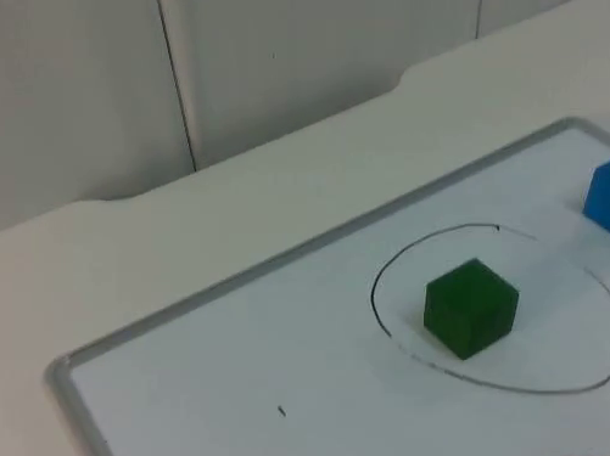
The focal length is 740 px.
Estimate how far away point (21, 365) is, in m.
0.607
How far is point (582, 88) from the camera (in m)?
0.855
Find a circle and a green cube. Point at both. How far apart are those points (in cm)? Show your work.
Circle: at (565, 345), depth ~ 58.2 cm
Green cube: at (470, 303), depth ~ 54.9 cm
Gap in the image plane ~ 8.7 cm
Depth gap = 58.2 - 54.9 = 3.3 cm
Straight-line distance = sqrt(gap in the image plane**2 + depth gap**2) = sqrt(8.7**2 + 3.3**2) = 9.3 cm
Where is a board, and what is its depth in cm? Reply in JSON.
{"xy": [278, 428], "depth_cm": 54.5}
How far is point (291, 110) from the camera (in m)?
0.858
